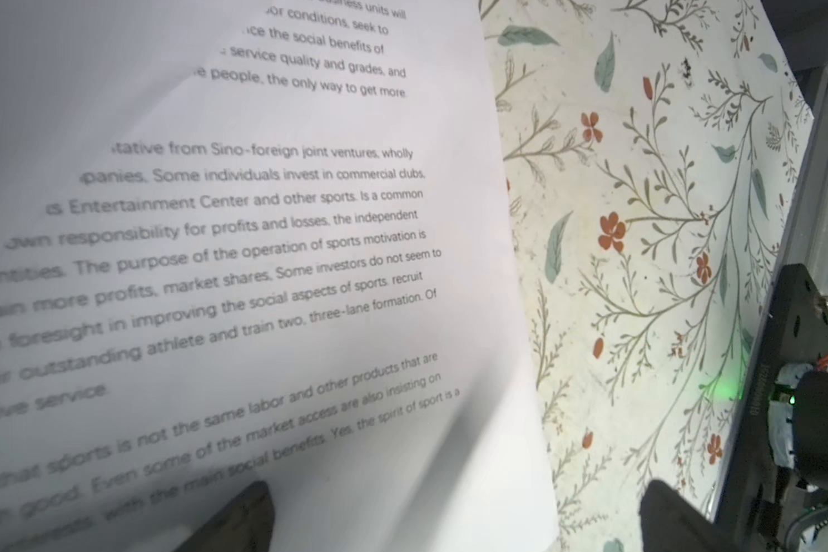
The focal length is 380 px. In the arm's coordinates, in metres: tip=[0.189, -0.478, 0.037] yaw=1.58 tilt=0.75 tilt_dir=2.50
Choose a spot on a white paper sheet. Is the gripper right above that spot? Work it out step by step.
White paper sheet: pixel (82, 356)
Going straight down, the gripper lands at: (409, 471)
Gap right in the image ≈ -0.078 m
Gap up in the image ≈ 0.036 m
Image right, in the arm's axes = (cos(yaw), sin(yaw)) = (cos(1.58), sin(1.58)) = (-0.009, 1.000)
Image up, in the arm's axes = (-sin(yaw), cos(yaw)) = (-1.000, -0.009)
Move = gap right × image right + gap up × image up = -0.078 × (-0.009, 1.000) + 0.036 × (-1.000, -0.009) = (-0.035, -0.078) m
Target = tip + move = (0.189, -0.478) + (-0.035, -0.078) = (0.154, -0.556) m
Length of the move = √((-0.035)² + (-0.078)²) = 0.085 m
Lined up (within 0.02 m)? 0.085 ≥ 0.02, so no
